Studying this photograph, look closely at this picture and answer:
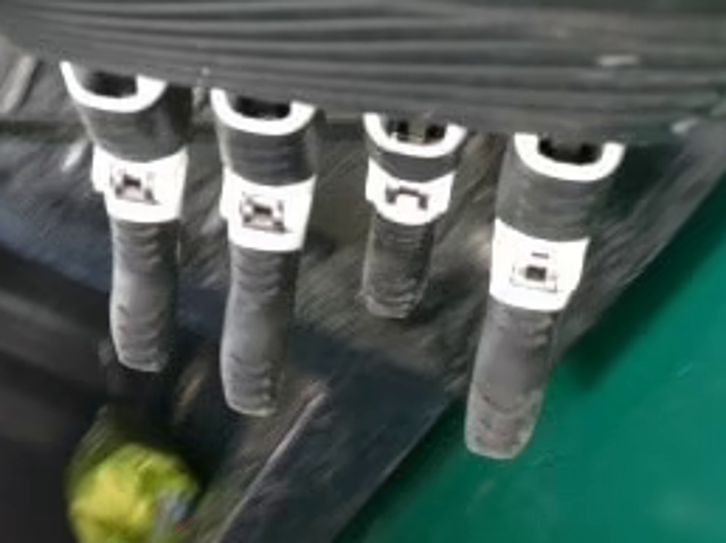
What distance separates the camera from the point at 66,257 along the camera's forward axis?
0.258 m

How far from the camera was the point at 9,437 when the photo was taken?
2.040ft

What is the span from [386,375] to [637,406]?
8.4cm

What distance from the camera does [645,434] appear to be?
23.3cm

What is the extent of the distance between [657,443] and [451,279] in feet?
0.198

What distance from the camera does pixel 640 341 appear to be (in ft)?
0.825

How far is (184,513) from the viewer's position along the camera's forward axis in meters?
0.406

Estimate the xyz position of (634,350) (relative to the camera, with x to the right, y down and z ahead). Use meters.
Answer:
(0.067, 0.019, 0.252)

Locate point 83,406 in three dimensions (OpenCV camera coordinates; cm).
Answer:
(-18.5, 8.8, 67.5)

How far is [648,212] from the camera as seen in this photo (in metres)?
0.231

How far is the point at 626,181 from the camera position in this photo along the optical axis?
0.227 metres

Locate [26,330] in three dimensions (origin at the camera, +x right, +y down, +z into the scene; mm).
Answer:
(-223, 37, 674)

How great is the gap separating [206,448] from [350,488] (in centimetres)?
10.7

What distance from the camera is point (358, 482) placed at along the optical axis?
0.326m

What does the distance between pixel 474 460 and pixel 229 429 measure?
0.125 m

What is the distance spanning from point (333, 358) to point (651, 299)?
0.305ft

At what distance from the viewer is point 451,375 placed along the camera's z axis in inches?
10.31
